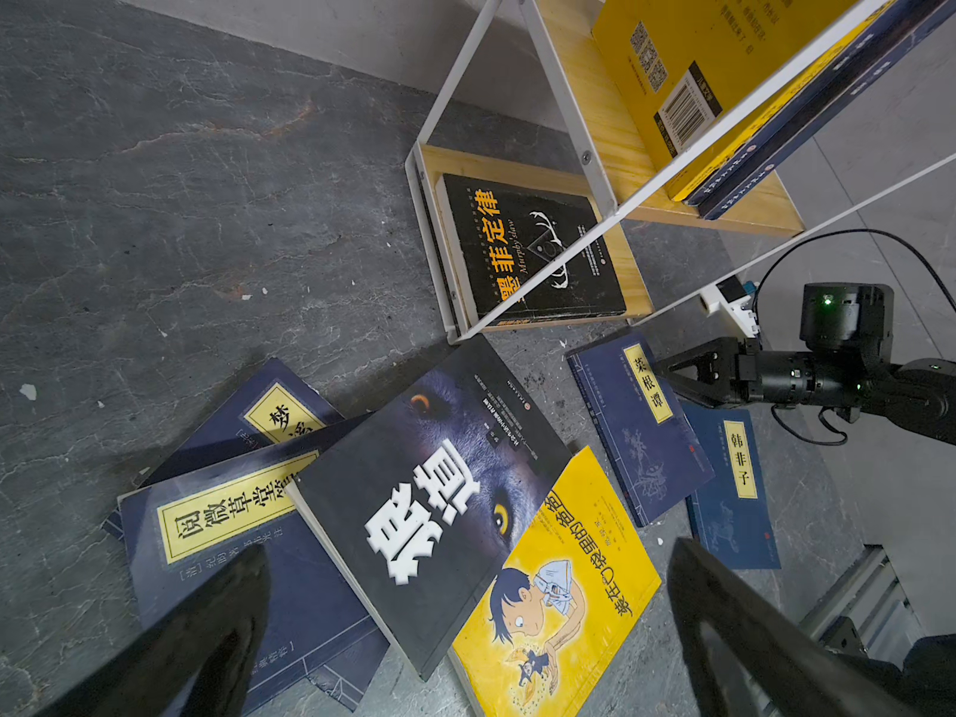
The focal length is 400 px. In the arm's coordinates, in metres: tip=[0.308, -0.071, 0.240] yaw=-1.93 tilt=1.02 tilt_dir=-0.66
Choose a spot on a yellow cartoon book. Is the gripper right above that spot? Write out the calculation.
Yellow cartoon book: at (545, 631)
Spot straight below the gripper: (322, 570)
Offset right in the image ≈ 0.179 m
Offset up in the image ≈ -0.041 m
Image right, in the arm's axes = (cos(yaw), sin(yaw)) = (cos(-1.93), sin(-1.93)) = (-0.352, -0.936)
Image up, in the arm's axes = (-sin(yaw), cos(yaw)) = (0.936, -0.352)
Move = offset right × image right + offset up × image up = 0.179 × (-0.352, -0.936) + (-0.041) × (0.936, -0.352) = (-0.101, -0.153) m
New position = tip + move = (0.308, -0.071) + (-0.101, -0.153) = (0.207, -0.224) m
Distance to move = √((-0.101)² + (-0.153)²) = 0.183 m
Lined up (within 0.02 m)? 0.183 ≥ 0.02, so no
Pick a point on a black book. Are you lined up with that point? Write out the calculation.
Black book: at (422, 496)
Spot straight below the gripper: (322, 570)
Offset right in the image ≈ 0.059 m
Offset up in the image ≈ 0.045 m
Image right, in the arm's axes = (cos(yaw), sin(yaw)) = (cos(-1.93), sin(-1.93)) = (-0.352, -0.936)
Image up, in the arm's axes = (-sin(yaw), cos(yaw)) = (0.936, -0.352)
Move = offset right × image right + offset up × image up = 0.059 × (-0.352, -0.936) + 0.045 × (0.936, -0.352) = (0.021, -0.071) m
New position = tip + move = (0.308, -0.071) + (0.021, -0.071) = (0.329, -0.142) m
Distance to move = √(0.021² + (-0.071)²) = 0.074 m
Lined up (within 0.02 m)? 0.074 ≥ 0.02, so no
